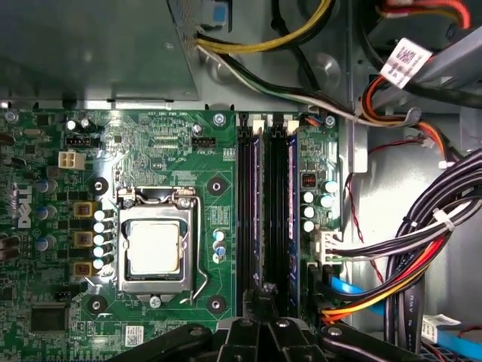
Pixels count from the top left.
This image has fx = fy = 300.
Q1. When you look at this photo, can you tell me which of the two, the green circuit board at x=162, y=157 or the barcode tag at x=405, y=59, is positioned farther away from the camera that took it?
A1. The green circuit board

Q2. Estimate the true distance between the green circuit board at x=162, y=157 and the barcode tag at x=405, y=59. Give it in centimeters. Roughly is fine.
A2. 14 centimeters

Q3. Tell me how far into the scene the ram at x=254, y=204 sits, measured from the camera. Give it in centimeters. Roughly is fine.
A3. 19 centimeters

